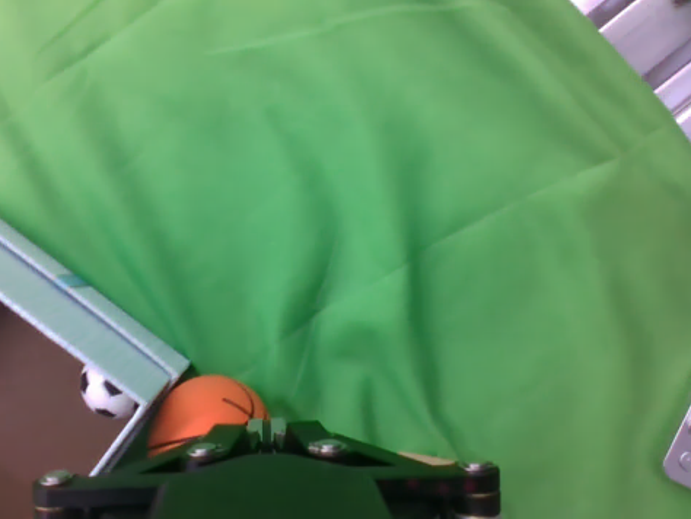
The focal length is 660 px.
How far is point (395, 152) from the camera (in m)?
0.328
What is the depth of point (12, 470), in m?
0.354
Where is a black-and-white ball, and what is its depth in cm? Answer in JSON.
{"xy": [107, 401], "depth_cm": 31.1}
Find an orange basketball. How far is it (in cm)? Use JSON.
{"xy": [210, 401], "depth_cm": 29.9}
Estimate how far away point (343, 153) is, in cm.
33.0
